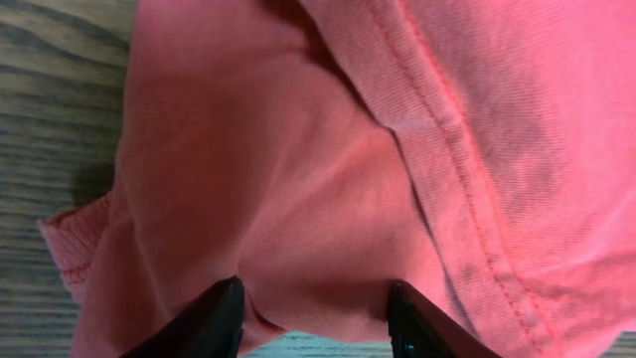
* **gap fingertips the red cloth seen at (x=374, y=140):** 5 centimetres
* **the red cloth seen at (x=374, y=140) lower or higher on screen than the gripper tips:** higher
